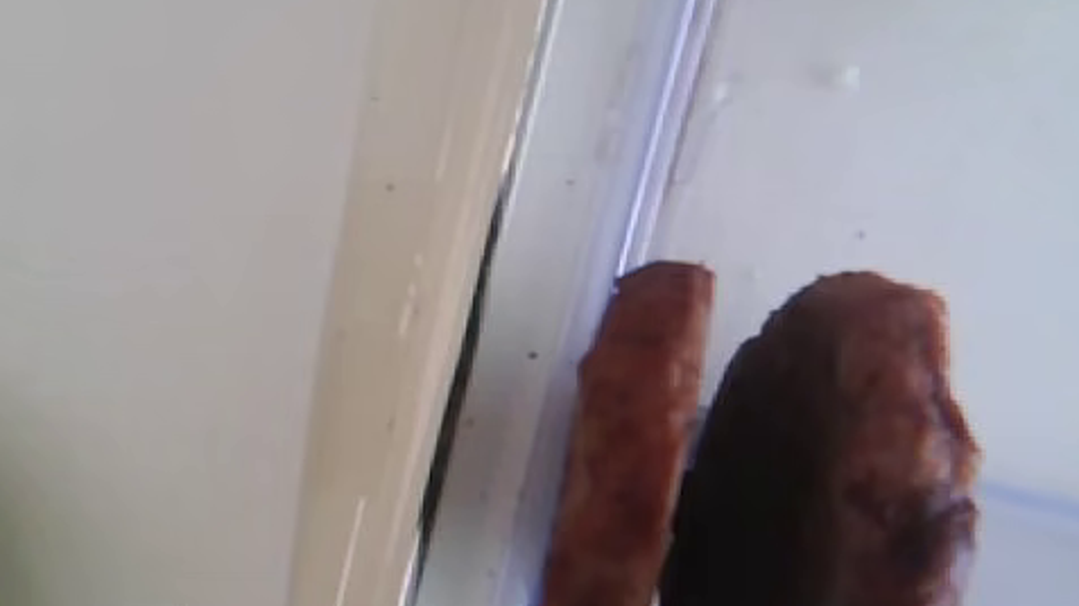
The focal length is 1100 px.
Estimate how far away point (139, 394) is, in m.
0.202
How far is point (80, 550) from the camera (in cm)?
20.8
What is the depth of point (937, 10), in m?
0.196
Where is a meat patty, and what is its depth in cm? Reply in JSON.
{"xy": [643, 365], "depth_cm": 12.7}
